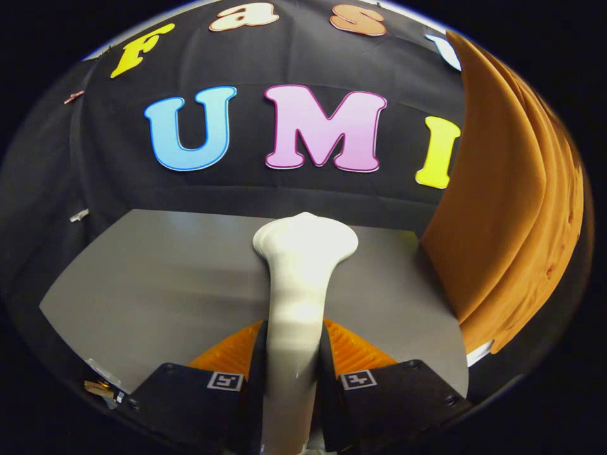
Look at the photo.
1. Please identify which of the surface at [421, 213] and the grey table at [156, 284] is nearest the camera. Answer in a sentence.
The closer one is the grey table at [156, 284].
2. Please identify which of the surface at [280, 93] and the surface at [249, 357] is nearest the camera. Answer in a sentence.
The closer one is the surface at [249, 357].
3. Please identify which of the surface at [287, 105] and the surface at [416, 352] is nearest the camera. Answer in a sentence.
The closer one is the surface at [416, 352].
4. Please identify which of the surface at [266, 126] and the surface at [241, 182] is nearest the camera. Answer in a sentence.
The closer one is the surface at [266, 126].
